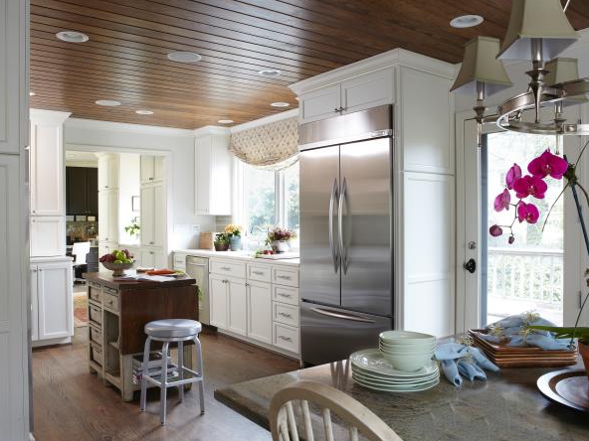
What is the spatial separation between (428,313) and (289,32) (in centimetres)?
212

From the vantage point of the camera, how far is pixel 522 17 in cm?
117

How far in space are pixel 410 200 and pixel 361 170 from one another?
0.42 m

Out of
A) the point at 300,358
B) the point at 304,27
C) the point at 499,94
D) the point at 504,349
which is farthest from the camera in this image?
the point at 300,358

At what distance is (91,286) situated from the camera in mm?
4202

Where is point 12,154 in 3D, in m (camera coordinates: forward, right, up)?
(2.15, -1.15, 0.27)

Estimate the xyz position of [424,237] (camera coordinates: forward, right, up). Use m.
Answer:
(3.70, 0.91, -0.12)

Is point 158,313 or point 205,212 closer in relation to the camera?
point 158,313

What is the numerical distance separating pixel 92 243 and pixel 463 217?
8.62 metres

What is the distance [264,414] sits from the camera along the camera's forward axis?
122cm

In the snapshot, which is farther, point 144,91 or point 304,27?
point 144,91

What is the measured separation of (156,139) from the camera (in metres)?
6.35

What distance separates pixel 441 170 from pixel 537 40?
267 cm

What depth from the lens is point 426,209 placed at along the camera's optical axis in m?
3.72

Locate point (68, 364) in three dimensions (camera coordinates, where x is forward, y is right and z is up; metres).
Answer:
(4.63, -2.00, -1.27)

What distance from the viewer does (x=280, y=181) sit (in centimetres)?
593

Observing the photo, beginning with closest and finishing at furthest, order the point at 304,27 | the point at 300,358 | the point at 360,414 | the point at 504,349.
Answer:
the point at 360,414 < the point at 504,349 < the point at 304,27 < the point at 300,358

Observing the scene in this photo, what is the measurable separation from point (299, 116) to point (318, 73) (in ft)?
1.45

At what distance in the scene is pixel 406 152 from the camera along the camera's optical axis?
3588 mm

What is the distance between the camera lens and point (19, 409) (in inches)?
85.6

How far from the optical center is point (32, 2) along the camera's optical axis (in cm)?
268

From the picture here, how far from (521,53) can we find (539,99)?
119 mm

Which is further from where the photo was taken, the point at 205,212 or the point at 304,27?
the point at 205,212
